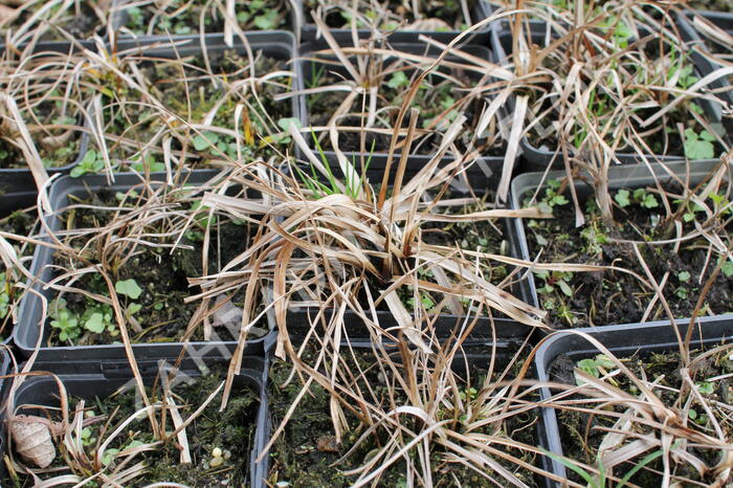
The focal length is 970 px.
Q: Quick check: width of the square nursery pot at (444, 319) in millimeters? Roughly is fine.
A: 90 mm
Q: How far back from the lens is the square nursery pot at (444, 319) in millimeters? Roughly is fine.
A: 346 mm
